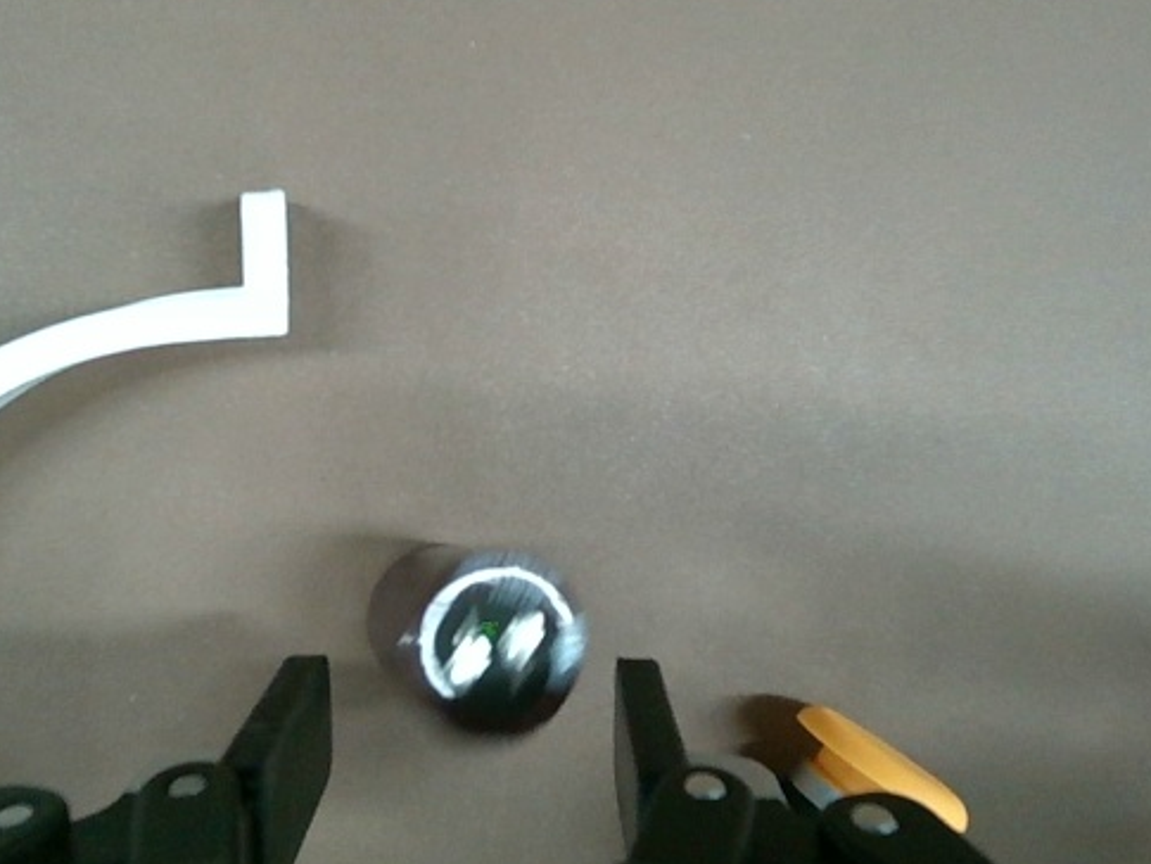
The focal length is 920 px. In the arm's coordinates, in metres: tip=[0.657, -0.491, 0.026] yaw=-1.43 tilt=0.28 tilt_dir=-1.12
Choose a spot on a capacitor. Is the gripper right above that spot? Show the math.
Capacitor: at (478, 634)
Spot straight below the gripper: (444, 693)
Gap right in the picture ≈ -0.003 m
Gap up in the picture ≈ 0.024 m
Picture right, in the arm's axes = (cos(yaw), sin(yaw)) = (cos(-1.43), sin(-1.43)) = (0.140, -0.990)
Picture up, in the arm's axes = (-sin(yaw), cos(yaw)) = (0.990, 0.140)
Move = gap right × picture right + gap up × picture up = -0.003 × (0.140, -0.990) + 0.024 × (0.990, 0.140) = (0.023, 0.006) m
New position = tip + move = (0.657, -0.491) + (0.023, 0.006) = (0.680, -0.485) m
Distance to move = √(0.023² + 0.006²) = 0.024 m
Lined up (within 0.02 m)? 0.024 ≥ 0.02, so no
